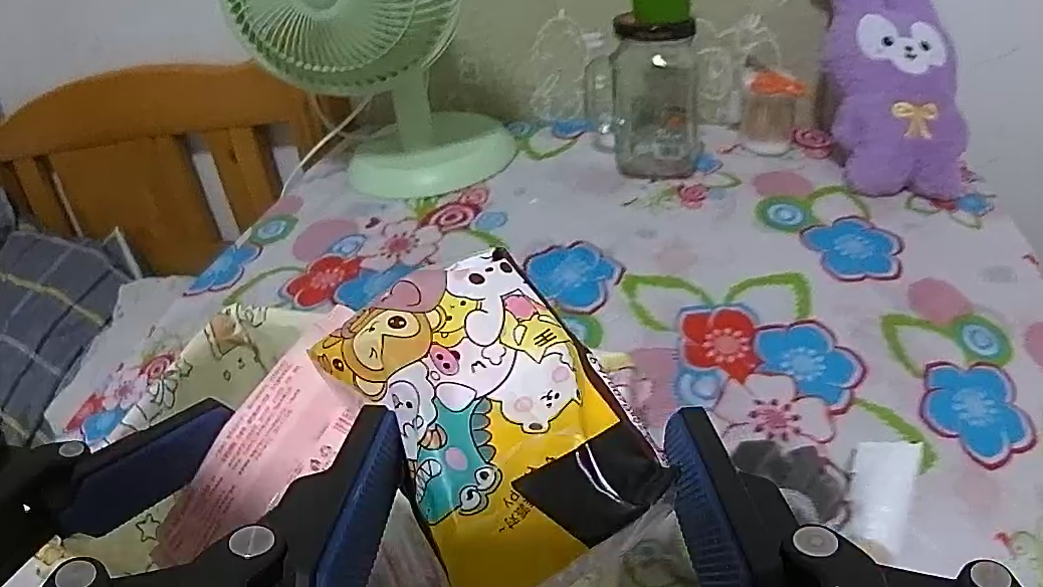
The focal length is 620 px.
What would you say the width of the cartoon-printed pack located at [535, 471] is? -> Just about 4.2 cm.
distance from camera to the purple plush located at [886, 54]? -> I'd say 46.1 cm.
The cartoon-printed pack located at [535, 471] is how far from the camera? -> 10.6 cm or so.
